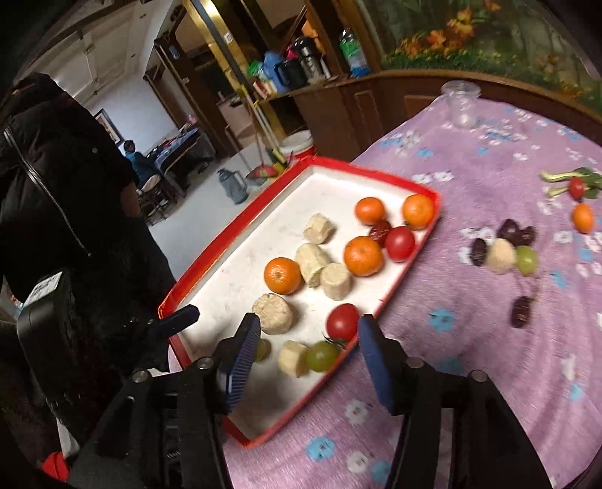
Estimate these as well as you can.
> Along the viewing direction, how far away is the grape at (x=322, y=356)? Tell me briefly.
About 16.4 cm.
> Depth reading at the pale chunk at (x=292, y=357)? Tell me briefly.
Around 17.0 cm.
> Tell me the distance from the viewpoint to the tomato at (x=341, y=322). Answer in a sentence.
The tomato at (x=341, y=322) sits about 16.9 cm away.
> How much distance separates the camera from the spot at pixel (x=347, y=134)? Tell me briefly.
Maybe 135.5 cm.
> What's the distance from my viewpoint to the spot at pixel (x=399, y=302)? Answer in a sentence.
The camera is 18.9 cm from the spot at pixel (x=399, y=302).
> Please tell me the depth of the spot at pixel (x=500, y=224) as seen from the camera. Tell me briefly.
Roughly 18.5 cm from the viewpoint.
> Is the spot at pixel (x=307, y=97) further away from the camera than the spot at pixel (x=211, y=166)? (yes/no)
no
